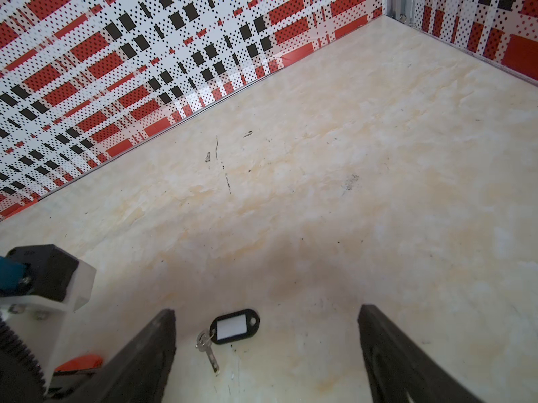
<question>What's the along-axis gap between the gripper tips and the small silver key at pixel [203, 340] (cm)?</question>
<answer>about 7.1 cm</answer>
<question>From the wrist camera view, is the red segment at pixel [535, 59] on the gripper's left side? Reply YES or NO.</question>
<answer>NO</answer>
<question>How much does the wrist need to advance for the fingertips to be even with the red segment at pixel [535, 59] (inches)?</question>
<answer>about 9.9 in</answer>
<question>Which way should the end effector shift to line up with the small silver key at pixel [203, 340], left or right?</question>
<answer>left</answer>
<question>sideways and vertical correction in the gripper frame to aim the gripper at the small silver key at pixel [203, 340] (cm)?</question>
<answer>5.7 cm to the left / 12.0 cm down</answer>
